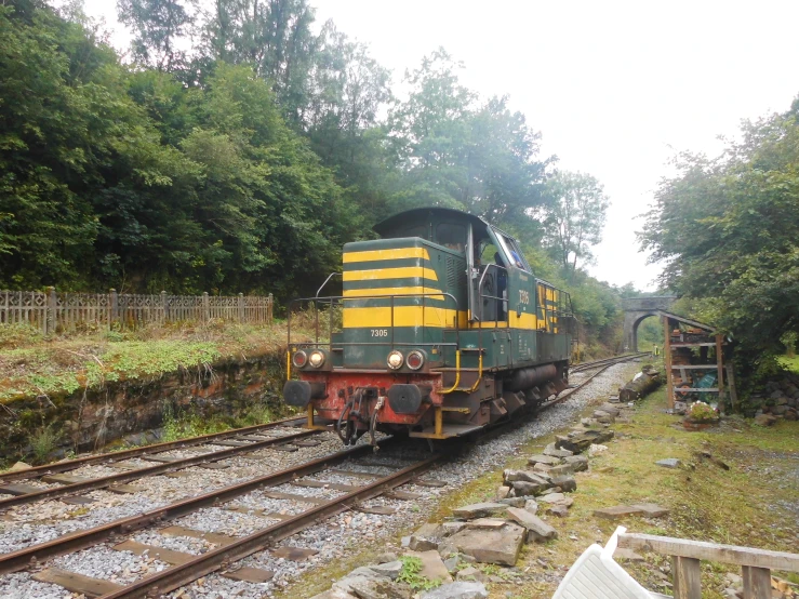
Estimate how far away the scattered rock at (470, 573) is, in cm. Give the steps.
Edge pixels: (455, 574), (485, 577)
Physical size: about 20.5 cm
Apparent size = sqrt((485 - 455)^2 + (577 - 574)^2) = 30 px
Focal length: about 510 px
Depth = focal length * physical size / apparent size = 510 * 20.5 / 30 = 348.5 cm
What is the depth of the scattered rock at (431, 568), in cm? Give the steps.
Edge pixels: (404, 553), (452, 579)
Physical size: about 37.6 cm
Apparent size = sqrt((452 - 404)^2 + (579 - 553)^2) = 55 px
Depth = focal length * physical size / apparent size = 510 * 37.6 / 55 = 348.7 cm
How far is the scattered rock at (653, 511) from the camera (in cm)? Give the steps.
Edge pixels: (636, 510), (669, 510)
Physical size: about 30.2 cm
Apparent size = 669 - 636 = 33 px
Depth = focal length * physical size / apparent size = 510 * 30.2 / 33 = 466.7 cm
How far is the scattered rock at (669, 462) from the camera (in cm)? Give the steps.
Edge pixels: (655, 462), (680, 462)
Physical size: about 32.3 cm
Apparent size = 680 - 655 = 25 px
Depth = focal length * physical size / apparent size = 510 * 32.3 / 25 = 658.9 cm
